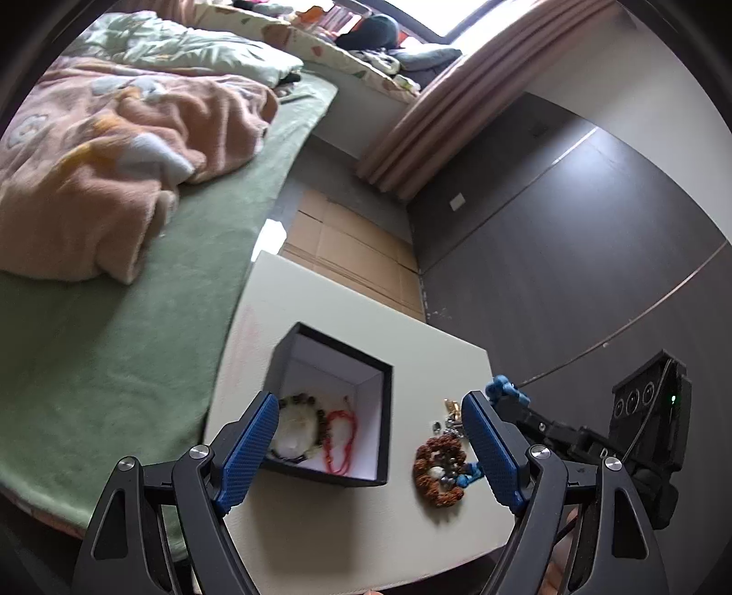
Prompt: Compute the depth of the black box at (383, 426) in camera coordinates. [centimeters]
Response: 23.1 centimeters

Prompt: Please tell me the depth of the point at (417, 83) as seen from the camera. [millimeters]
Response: 1231 millimeters

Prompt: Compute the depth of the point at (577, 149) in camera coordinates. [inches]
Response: 29.3 inches

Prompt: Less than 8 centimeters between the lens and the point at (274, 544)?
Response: nope

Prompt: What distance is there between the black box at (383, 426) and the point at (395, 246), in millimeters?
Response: 1286 millimeters

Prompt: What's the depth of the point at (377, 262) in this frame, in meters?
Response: 1.252 meters

